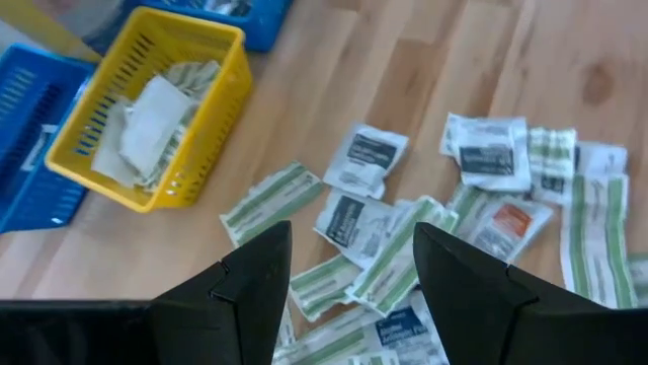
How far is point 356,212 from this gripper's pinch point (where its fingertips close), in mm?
136

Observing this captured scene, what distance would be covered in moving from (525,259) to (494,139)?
8.5cm

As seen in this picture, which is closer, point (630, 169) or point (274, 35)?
point (630, 169)

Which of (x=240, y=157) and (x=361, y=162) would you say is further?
(x=240, y=157)

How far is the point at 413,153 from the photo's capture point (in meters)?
0.251

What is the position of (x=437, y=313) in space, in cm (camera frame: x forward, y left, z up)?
(8.9, -3.0, -3.5)

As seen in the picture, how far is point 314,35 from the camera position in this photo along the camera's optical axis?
301 millimetres

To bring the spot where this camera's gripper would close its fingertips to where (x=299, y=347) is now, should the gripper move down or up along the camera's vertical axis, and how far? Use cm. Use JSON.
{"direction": "down", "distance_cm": 9.4}

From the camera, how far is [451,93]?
10.15 inches

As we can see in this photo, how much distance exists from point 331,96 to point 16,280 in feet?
1.086

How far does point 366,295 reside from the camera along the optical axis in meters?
0.215

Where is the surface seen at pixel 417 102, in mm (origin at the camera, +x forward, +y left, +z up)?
(262, -73, 66)

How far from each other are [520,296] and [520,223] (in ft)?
0.593

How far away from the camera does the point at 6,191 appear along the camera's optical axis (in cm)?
32.0

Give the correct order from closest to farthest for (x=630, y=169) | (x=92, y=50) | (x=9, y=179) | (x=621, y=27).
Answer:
(x=630, y=169) < (x=621, y=27) < (x=92, y=50) < (x=9, y=179)

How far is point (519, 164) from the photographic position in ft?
0.740

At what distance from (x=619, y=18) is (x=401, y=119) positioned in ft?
0.583

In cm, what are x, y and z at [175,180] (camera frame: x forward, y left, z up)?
(23.9, 11.0, 0.3)

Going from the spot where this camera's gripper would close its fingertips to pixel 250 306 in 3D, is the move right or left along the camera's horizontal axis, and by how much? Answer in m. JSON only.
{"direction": "left", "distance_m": 0.025}

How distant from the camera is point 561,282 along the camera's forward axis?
204mm

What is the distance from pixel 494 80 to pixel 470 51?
3.3cm

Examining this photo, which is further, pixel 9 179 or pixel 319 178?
pixel 9 179

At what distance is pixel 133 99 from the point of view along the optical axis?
0.964ft

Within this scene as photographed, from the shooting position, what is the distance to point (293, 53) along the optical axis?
11.86 inches

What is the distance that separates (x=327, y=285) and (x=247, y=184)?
0.348 feet

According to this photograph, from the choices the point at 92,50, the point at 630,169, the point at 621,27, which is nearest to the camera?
the point at 630,169

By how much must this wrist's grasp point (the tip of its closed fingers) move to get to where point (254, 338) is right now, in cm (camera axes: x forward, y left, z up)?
(-4.2, 2.5, -1.3)
